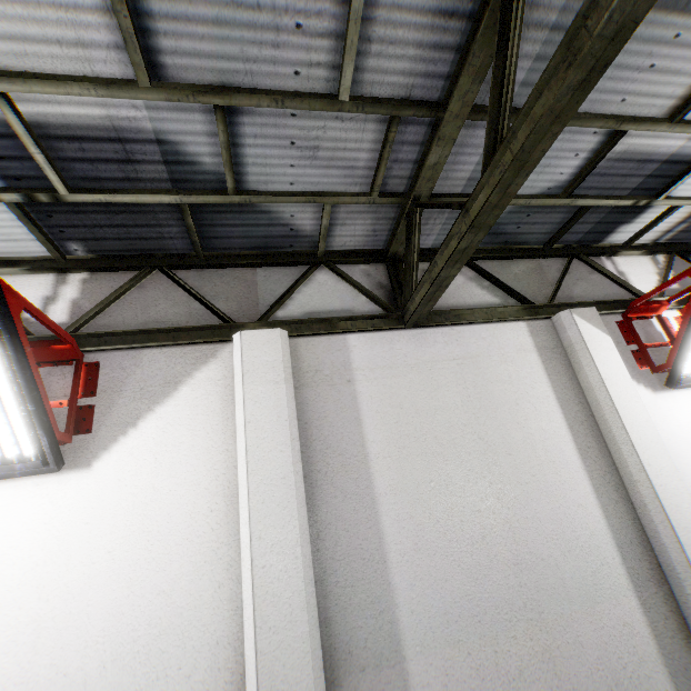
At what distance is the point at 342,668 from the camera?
281 cm

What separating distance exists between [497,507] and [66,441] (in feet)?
13.3

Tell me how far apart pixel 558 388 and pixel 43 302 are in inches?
228

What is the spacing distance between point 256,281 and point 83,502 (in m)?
2.69

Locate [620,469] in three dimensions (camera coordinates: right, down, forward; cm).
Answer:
(302, 136, 388)

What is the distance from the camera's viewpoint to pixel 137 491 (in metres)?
3.10

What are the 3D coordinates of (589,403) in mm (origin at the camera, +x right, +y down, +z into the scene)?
(2893, 691, 4201)

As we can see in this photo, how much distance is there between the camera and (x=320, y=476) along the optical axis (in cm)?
339

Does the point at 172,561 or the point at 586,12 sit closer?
the point at 586,12

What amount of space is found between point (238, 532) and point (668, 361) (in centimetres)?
526

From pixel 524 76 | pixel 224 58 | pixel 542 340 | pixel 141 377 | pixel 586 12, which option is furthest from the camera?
pixel 542 340

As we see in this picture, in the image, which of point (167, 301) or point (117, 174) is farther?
point (167, 301)

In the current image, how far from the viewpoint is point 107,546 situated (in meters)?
2.91

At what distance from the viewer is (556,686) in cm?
298

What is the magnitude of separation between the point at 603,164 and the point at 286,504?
4860 mm

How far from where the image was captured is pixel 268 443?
10.6ft

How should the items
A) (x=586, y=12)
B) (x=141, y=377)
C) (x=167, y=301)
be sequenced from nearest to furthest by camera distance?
(x=586, y=12), (x=141, y=377), (x=167, y=301)

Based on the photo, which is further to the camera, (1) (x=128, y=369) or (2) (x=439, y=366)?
(2) (x=439, y=366)

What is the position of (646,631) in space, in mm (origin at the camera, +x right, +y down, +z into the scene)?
(2785, 2649, 3267)

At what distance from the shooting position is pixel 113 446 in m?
3.22

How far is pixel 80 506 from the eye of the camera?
2994mm

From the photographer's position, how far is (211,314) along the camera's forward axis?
3.98 metres

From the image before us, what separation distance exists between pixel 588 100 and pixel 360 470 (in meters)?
4.01
